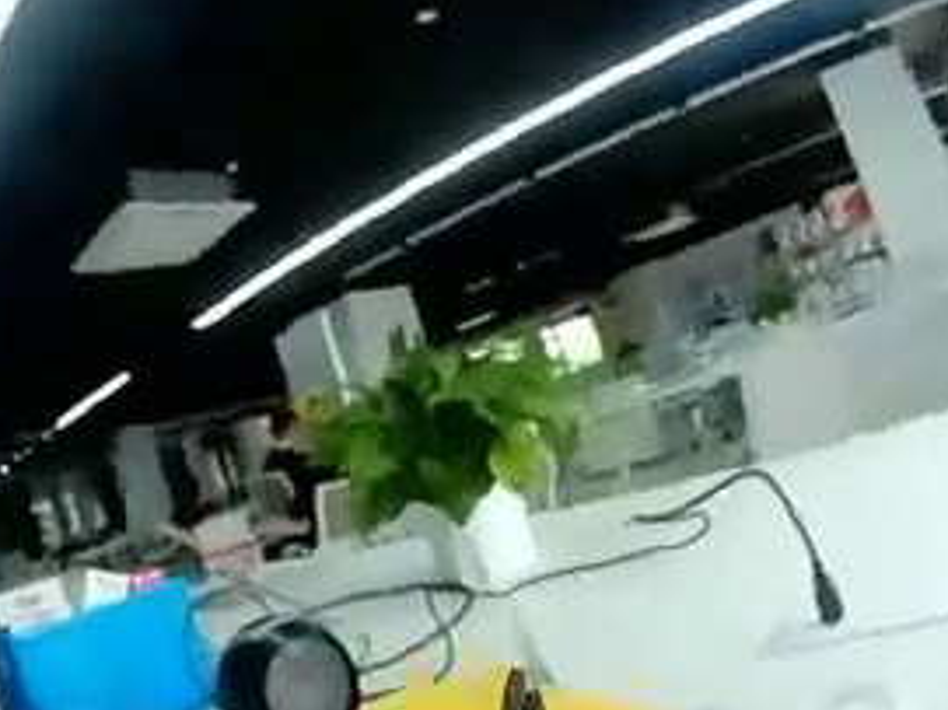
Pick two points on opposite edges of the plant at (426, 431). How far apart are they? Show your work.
True size ≈ 31.6 cm
Endpoints: (319, 436), (574, 426)
Apparent size = √((574 − 319)² + (436 − 426)²) = 255 px
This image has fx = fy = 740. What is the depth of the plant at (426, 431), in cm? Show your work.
Distance from the camera = focal length × true size / apparent size = 740 × 31.6 / 255 = 91.7 cm
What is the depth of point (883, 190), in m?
4.941
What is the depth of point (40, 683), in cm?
49.2
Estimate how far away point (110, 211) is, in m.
3.459
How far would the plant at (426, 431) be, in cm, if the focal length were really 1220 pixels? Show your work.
Distance from the camera = focal length × true size / apparent size = 1220 × 31.6 / 255 = 151.2 cm
